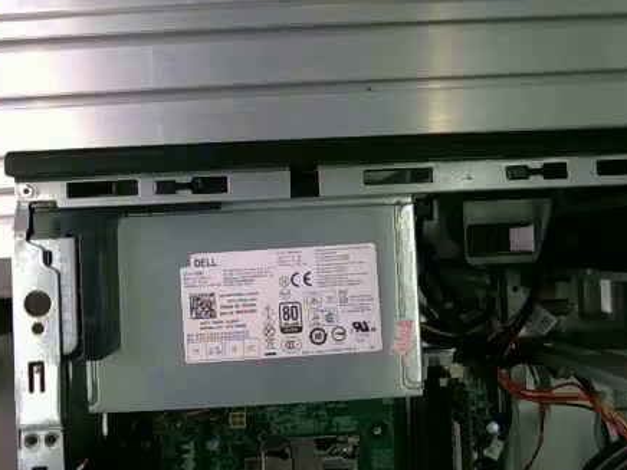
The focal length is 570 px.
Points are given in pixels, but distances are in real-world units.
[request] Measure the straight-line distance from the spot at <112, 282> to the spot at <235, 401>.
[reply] Just about 2.6 inches.
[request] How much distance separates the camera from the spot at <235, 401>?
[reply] Roughly 8.6 inches from the viewpoint.
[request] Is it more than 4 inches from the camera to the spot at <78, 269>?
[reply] Yep
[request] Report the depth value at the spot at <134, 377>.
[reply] About 8.4 inches from the camera.
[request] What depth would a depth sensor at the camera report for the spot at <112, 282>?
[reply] That's 8.4 inches.
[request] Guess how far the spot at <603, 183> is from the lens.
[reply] Roughly 9.1 inches from the viewpoint.
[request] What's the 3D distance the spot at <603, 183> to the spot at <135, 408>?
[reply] ~7.9 inches
